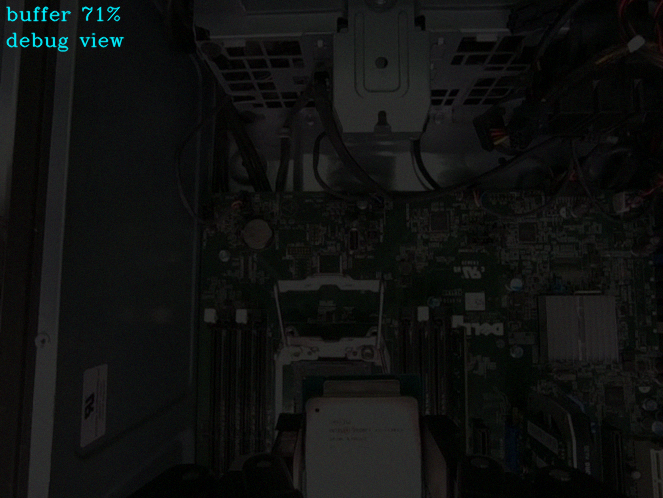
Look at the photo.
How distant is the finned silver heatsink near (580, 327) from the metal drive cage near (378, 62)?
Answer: around 7.9 inches
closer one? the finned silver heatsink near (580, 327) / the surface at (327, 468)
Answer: the surface at (327, 468)
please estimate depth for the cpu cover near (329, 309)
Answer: around 10.8 inches
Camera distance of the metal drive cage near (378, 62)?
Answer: around 8.1 inches
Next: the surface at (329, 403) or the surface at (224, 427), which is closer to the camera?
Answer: the surface at (329, 403)
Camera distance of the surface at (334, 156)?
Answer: around 11.8 inches
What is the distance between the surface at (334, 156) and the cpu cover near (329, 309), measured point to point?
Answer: around 4.4 inches
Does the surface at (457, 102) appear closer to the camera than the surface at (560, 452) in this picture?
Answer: no
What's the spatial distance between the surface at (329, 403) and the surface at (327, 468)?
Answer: around 0.9 inches
